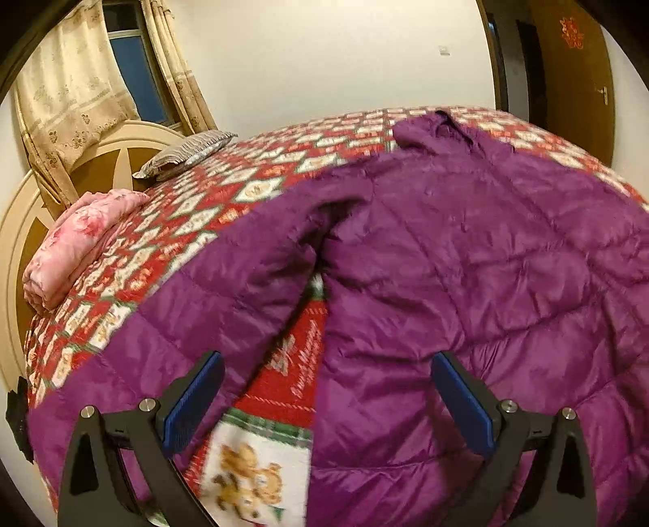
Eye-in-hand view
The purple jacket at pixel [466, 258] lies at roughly 16 centimeters from the camera.
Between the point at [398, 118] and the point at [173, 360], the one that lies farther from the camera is the point at [398, 118].
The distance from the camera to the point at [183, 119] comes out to 130 centimeters.
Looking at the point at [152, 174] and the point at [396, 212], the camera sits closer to the point at [396, 212].
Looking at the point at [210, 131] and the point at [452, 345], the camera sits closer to the point at [452, 345].
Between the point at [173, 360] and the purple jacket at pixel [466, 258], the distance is 24 centimeters.
